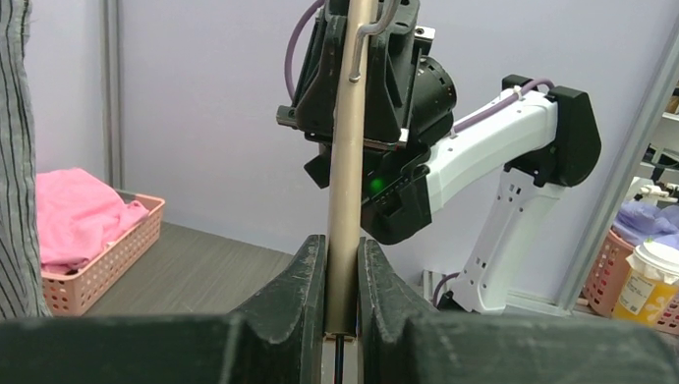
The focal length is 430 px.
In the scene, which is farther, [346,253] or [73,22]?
[73,22]

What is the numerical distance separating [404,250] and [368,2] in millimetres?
783

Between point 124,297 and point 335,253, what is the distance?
67.8 centimetres

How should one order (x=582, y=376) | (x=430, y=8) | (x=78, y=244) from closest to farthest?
(x=582, y=376) < (x=78, y=244) < (x=430, y=8)

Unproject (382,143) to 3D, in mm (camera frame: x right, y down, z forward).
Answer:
(24, -27, 240)

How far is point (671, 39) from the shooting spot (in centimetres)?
67.6

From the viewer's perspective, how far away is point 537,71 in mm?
737

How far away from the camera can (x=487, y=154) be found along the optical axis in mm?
420

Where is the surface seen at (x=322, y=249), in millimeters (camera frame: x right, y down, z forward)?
(-5, 18, 132)

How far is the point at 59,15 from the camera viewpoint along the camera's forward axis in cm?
74.3

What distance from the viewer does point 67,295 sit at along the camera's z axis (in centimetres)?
59.9

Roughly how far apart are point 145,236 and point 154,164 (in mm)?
218

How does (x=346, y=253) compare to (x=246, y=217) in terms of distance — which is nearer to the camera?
(x=346, y=253)

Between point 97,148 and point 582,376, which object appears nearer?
point 582,376

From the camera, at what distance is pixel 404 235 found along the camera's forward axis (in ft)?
1.218

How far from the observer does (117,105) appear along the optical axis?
0.914 m

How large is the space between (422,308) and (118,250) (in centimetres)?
72.9

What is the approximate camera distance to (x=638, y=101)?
723 millimetres

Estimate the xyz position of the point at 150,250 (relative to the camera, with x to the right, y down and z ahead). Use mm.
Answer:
(-367, 115, 825)

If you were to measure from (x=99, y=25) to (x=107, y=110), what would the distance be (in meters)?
0.172

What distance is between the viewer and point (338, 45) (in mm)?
180

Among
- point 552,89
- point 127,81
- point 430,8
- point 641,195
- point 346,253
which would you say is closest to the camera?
point 346,253

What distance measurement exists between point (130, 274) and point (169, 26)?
1.594ft
